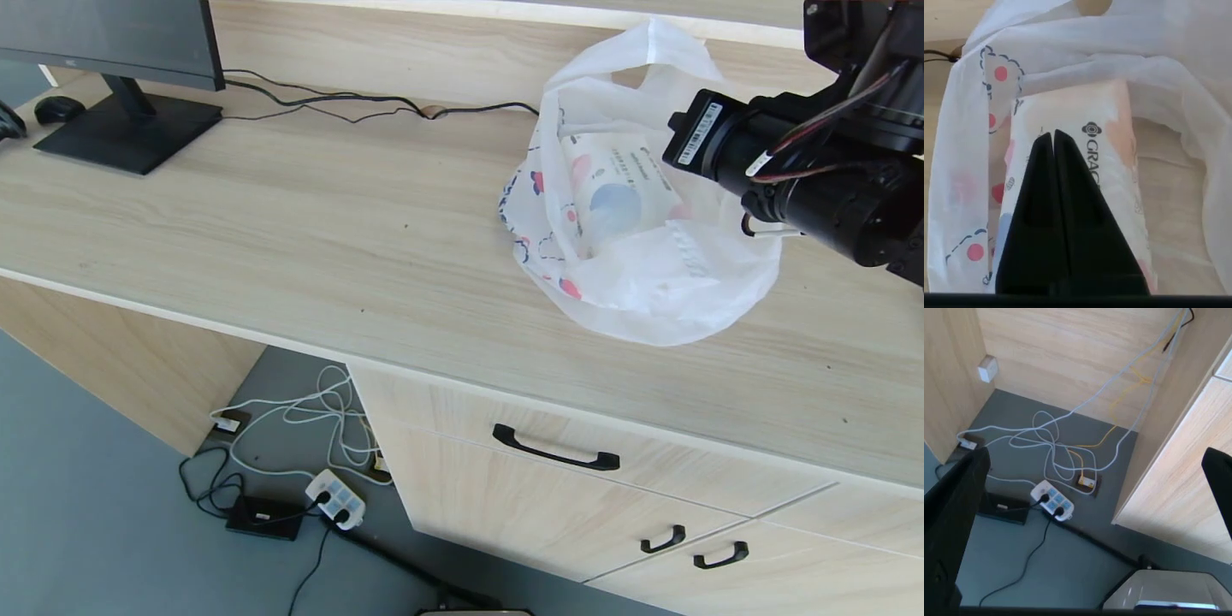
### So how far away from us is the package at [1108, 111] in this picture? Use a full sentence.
Looking through the camera, the package at [1108, 111] is about 19.2cm away.

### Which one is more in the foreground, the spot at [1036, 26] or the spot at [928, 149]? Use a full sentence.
The spot at [1036, 26] and the spot at [928, 149] differ in depth, and the closer of them is the spot at [1036, 26].

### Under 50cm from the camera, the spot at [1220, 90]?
Yes

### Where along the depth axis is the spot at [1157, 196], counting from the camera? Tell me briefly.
The camera is separated from the spot at [1157, 196] by 26.7cm.

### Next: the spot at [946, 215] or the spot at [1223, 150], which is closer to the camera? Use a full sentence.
For the spot at [946, 215] versus the spot at [1223, 150], closer to the camera is the spot at [946, 215].

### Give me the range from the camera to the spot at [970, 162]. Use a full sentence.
The spot at [970, 162] has a depth from the camera of 19.3cm.

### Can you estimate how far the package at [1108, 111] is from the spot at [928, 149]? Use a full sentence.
The distance separating the spot at [928, 149] and the package at [1108, 111] is roughly 29.4cm.

